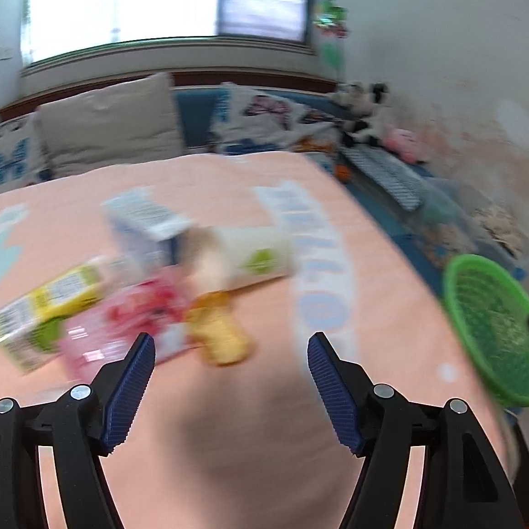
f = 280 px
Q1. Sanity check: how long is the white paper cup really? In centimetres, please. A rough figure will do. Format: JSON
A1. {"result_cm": 11}

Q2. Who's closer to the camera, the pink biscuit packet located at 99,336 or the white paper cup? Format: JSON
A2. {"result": "pink biscuit packet"}

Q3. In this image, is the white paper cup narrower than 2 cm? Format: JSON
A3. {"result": false}

